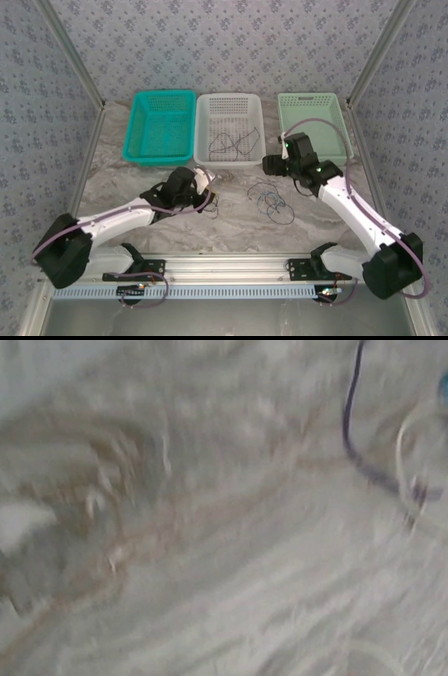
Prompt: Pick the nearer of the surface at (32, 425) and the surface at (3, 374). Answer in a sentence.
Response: Checking the surface at (32, 425) against the surface at (3, 374), the one with less depth is the surface at (3, 374).

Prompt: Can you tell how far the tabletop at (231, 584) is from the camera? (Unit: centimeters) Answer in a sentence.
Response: The tabletop at (231, 584) lies at roughly 20.0 cm from the camera.

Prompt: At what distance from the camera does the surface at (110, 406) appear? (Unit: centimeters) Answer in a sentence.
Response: The z-distance from the camera to the surface at (110, 406) is 23.0 cm.

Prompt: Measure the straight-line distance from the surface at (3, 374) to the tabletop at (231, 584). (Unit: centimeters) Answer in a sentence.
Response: The actual distance between the surface at (3, 374) and the tabletop at (231, 584) is close to 9.9 cm.

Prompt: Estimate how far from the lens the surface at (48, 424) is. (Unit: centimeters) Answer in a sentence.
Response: The camera sees the surface at (48, 424) at a depth of 22.4 cm.

